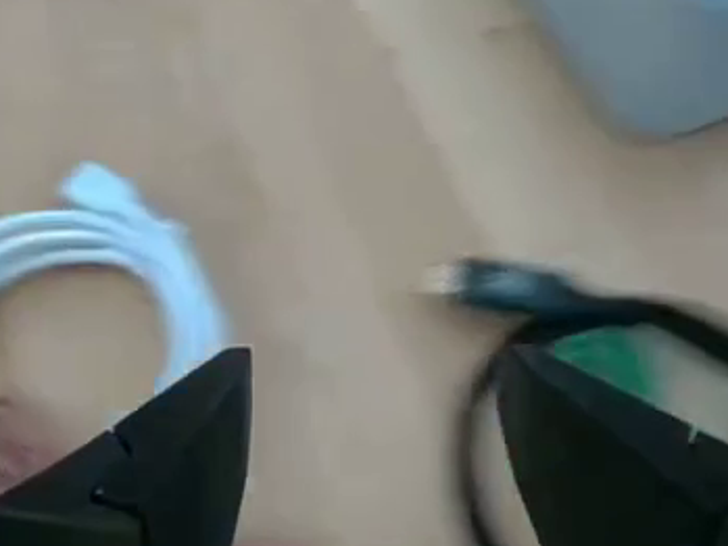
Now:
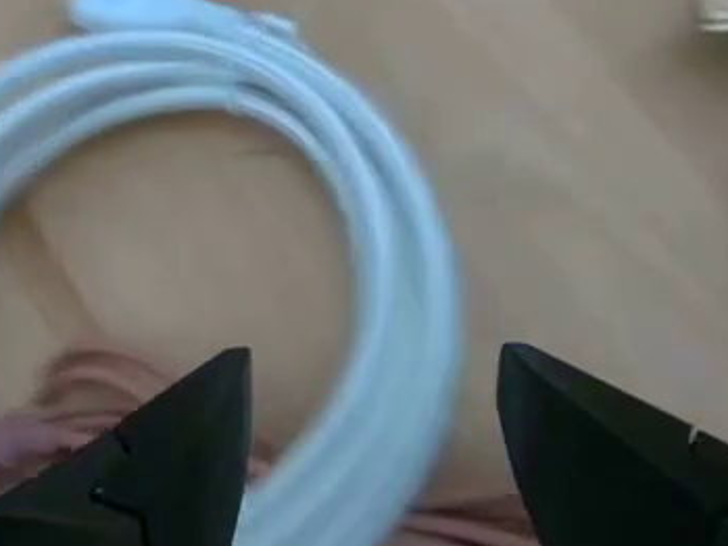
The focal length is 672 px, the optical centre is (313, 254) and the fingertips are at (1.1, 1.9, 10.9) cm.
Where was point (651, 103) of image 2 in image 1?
[388, 328]
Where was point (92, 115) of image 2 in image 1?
[51, 257]
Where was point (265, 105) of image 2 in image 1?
[149, 271]
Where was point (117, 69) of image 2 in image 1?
[74, 231]
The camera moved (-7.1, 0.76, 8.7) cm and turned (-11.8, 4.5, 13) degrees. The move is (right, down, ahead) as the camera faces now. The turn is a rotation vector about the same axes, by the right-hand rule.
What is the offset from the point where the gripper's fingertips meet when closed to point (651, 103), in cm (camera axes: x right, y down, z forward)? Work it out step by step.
Match in image 1: (388, 328)
Lens distortion: small
Corrected for the turn = (388, 328) rotated by (11.8, -4.5, -13) degrees = (334, 177)
Disparity in x = 334 - 651 = -317 px
Pixels from centre = 334 - 313 = 21 px
Depth = (focal length × move right - pixels from centre × move ahead) / disparity = (672 × (-7.1) - 21 × 8.7) / (-317) = (-4771.2 - 182.7) / (-317) = -4953.9 / (-317) = 15.6 cm
Right of the camera = (x - centre x) × depth / focal length = (651 - 313) × 15.6 / 672 = 7.8 cm
Down from the camera = (y - centre y) × depth / focal length = (103 - 254) × 15.6 / 672 = -3.5 cm
From the fingertips = (right, down, depth) - fingertips = (7.8, -3.5, 15.6) - (1.1, 1.9, 10.9) = (6.7, -5.4, 4.7) cm
Between the fingers? no
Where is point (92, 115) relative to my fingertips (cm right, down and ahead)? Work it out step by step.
Match in image 1: (51, 257)
Lens distortion: small
Corrected for the turn = (51, 257) rotated by (11.8, -4.5, -13) degrees = (-23, 184)
Disparity in x = -23 - 92 = -115 px
Pixels from centre = -23 - 313 = -336 px
Depth = (focal length × move right - pixels from centre × move ahead) / disparity = (672 × (-7.1) - (-336) × 8.7) / (-115) = (-4771.2 - (-2923.2)) / (-115) = -1848 / (-115) = 16.1 cm
Right of the camera = (x - centre x) × depth / focal length = (92 - 313) × 16.1 / 672 = -5.3 cm
Down from the camera = (y - centre y) × depth / focal length = (115 - 254) × 16.1 / 672 = -3.3 cm
From the fingertips = (right, down, depth) - fingertips = (-5.3, -3.3, 16.1) - (1.1, 1.9, 10.9) = (-6.4, -5.2, 5.2) cm
Between the fingers? no
